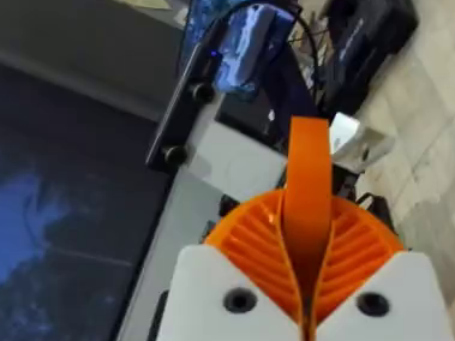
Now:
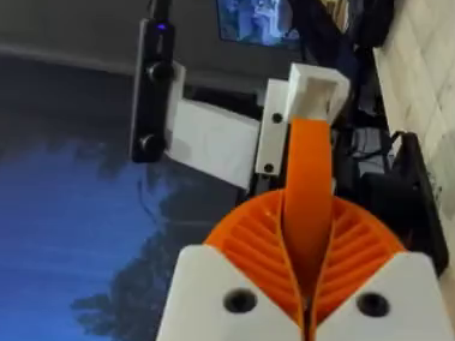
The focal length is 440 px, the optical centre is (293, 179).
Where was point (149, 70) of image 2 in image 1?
[193, 88]
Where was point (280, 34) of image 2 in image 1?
[236, 83]
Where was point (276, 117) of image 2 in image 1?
hidden
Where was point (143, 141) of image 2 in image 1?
[166, 151]
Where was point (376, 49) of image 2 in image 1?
[344, 117]
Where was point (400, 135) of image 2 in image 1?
[370, 196]
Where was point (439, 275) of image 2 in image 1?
hidden
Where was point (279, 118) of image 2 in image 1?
hidden
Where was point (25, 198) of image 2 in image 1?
out of view
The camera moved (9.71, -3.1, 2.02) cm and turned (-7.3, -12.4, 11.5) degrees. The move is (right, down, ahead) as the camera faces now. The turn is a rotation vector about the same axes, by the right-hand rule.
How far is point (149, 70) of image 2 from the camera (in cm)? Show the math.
In image 1: (193, 88)
Lens distortion: small
Corrected for the turn = (193, 88) rotated by (7.3, 12.4, -11.5) degrees = (266, 44)
Disparity in x = 266 - 149 = 117 px
Pixels from centre = 266 - 293 = -27 px
Depth = (focal length * move right - pixels from centre * move ahead) / disparity = (440 * 9.71 - (-27) * 2.02) / 117 = (4272.4 - (-54.54)) / 117 = 4326.94 / 117 = 37.0 cm
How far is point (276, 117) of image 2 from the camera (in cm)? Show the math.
In image 1: hidden, so can't triangulate
Depth by eye ≈ 32.9 cm
